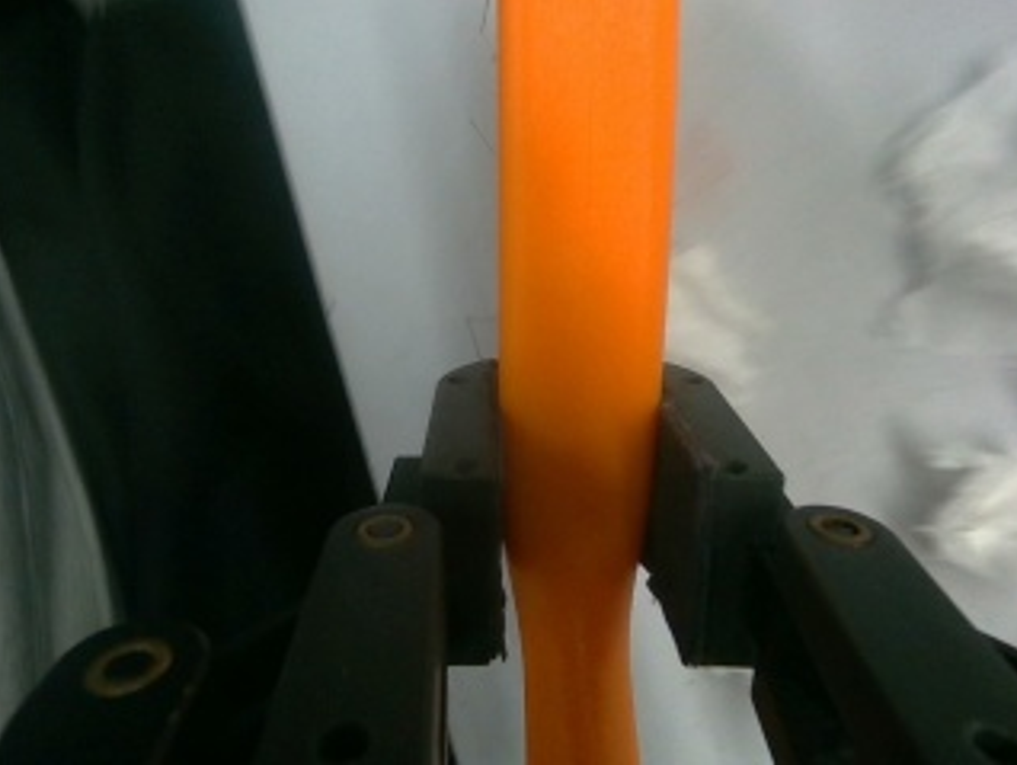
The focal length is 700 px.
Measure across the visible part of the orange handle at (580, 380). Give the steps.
Actual span ≈ 2.1 cm
Edges: (500, 380), (660, 380)
Span in pixels = 660 - 500 = 160 px
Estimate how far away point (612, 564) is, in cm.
9.3
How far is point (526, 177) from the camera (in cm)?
8.3
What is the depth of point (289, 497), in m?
0.217
